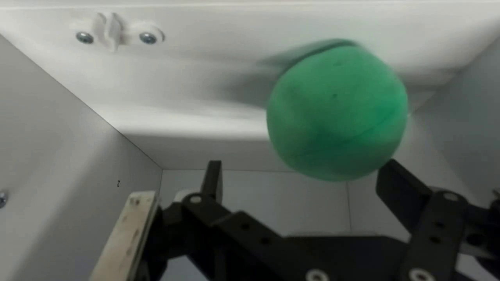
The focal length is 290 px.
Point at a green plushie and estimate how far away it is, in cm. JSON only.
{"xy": [337, 113], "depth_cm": 13.0}
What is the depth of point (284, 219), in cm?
34.3
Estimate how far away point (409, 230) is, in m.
0.132
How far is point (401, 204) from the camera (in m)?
0.137
